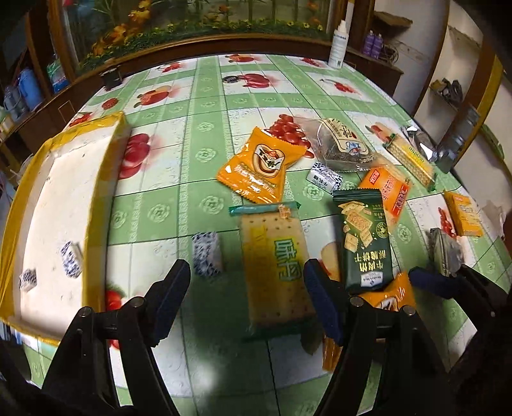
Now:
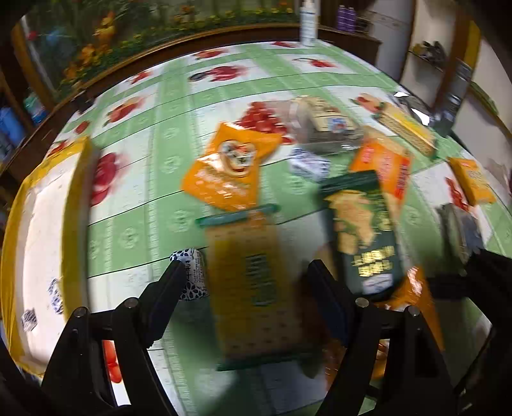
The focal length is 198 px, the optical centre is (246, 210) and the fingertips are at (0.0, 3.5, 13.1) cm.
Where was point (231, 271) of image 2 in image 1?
[263, 250]
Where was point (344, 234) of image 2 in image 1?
[349, 235]
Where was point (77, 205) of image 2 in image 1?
[108, 175]
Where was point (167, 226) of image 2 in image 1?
[198, 207]
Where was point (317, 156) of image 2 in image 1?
[332, 171]
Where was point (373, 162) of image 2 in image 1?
[378, 183]
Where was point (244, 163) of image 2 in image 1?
[273, 166]
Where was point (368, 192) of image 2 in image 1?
[372, 206]
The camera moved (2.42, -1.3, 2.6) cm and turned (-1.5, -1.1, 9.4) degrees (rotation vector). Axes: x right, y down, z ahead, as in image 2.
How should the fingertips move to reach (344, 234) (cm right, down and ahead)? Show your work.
Match in image 1: (349, 235)
Lens distortion: large, but it mostly cancels out here
With the camera's turn undone = (349, 235) rotated by (1.5, 1.1, -9.4) degrees = (356, 212)
Shift in y = 212 - 234 = -22 px
Pixels from centre = 212 - 210 = 2 px
Depth = (focal length * move down - pixels from centre * move ahead) / shift = (198 * (-1.3) - 2 * 2.6) / (-22) = (-257.4 - 5.2) / (-22) = -262.6 / (-22) = 11.9 cm
Right of the camera ~ 6.5 cm
Down from the camera ~ 1.6 cm
Offset = (right, down, depth) - fingertips = (6.5, 1.6, 11.9) - (0.0, 3.5, 13.1) = (6.5, -1.9, -1.2) cm
Would closing now pinch that exact spot? no
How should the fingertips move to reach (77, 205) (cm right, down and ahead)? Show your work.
Match in image 1: (108, 175)
Lens distortion: too large to triangulate
Estimated depth ~ 14.7 cm
Right of the camera ~ -17.2 cm
Down from the camera ~ -0.5 cm
Offset = (right, down, depth) - fingertips = (-17.2, -0.5, 14.7) - (0.0, 3.5, 13.1) = (-17.2, -4.0, 1.6) cm
Would closing now pinch that exact spot? no
